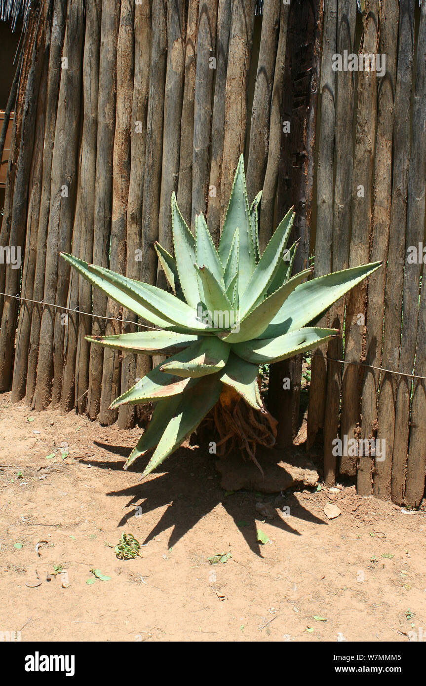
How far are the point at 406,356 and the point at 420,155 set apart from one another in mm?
1070

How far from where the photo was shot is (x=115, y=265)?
12.4 ft

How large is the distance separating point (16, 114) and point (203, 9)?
1.68m

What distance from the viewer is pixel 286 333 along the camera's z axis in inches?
117

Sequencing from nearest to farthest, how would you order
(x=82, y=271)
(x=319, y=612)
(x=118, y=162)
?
(x=319, y=612) < (x=82, y=271) < (x=118, y=162)

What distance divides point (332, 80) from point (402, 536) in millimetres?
2493

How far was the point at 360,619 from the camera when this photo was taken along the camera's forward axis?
2.42 m

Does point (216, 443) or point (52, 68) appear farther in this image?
point (52, 68)

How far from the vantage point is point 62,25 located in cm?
391

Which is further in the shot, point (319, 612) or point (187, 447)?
point (187, 447)

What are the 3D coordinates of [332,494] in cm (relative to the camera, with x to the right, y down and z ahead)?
(69, 88, 327)

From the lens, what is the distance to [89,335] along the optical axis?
13.0 feet

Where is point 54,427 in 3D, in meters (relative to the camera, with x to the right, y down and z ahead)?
(-1.11, 0.59, 3.95)

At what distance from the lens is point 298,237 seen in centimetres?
337

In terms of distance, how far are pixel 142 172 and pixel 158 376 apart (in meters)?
1.45

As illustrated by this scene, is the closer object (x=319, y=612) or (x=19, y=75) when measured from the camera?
(x=319, y=612)

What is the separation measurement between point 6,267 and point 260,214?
212 cm

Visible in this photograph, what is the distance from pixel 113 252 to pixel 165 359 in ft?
2.60

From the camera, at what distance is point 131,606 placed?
8.04 feet

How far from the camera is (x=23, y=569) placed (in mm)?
2648

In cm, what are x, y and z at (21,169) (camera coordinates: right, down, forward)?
(-141, -128, 416)

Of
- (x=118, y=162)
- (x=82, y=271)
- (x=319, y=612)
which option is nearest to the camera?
(x=319, y=612)

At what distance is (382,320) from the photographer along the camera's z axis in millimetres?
3170
